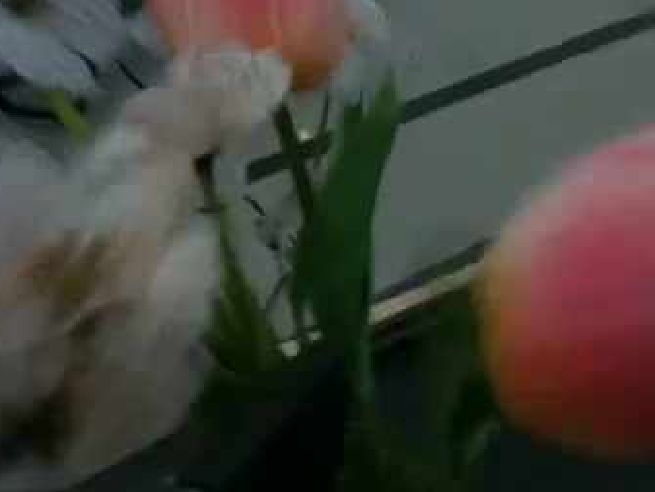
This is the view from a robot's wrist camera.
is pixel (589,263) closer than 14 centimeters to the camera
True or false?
true

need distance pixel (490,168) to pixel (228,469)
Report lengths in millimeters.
~1566 millimeters

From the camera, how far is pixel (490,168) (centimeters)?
~155.7 centimeters

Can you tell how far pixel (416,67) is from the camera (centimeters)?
~182.5 centimeters

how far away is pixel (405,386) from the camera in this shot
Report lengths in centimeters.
~39.2 centimeters

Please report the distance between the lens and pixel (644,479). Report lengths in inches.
~12.8 inches

